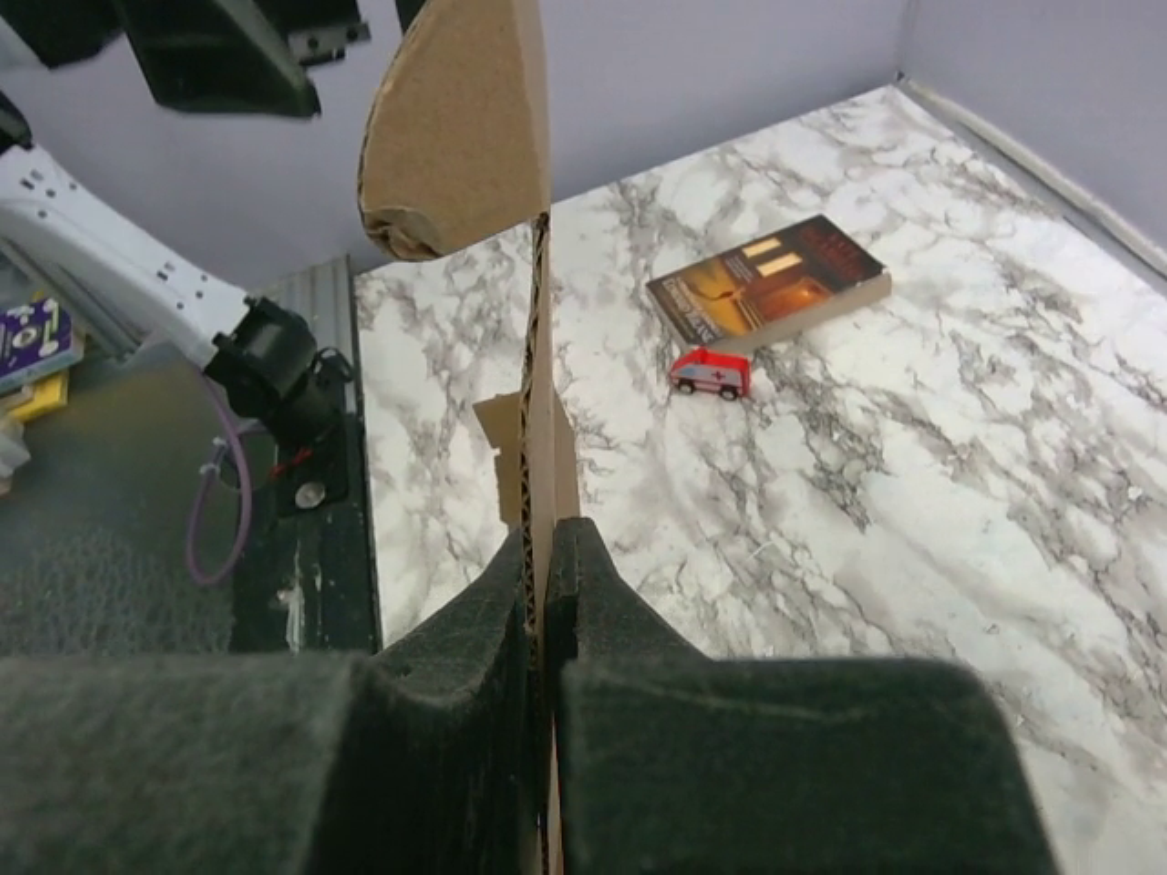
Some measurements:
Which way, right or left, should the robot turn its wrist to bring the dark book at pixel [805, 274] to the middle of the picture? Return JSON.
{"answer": "right"}

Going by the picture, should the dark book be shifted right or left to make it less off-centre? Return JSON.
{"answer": "left"}

